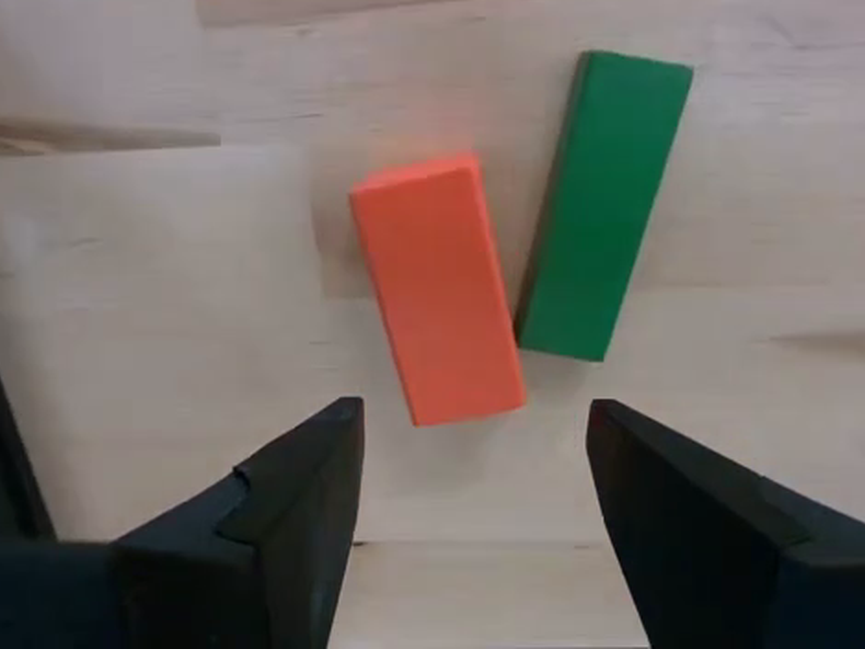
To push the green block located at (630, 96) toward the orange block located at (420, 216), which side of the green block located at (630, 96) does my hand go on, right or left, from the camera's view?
right
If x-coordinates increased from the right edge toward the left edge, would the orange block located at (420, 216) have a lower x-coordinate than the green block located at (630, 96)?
no
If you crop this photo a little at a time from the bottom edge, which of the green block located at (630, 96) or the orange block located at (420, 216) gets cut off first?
the orange block
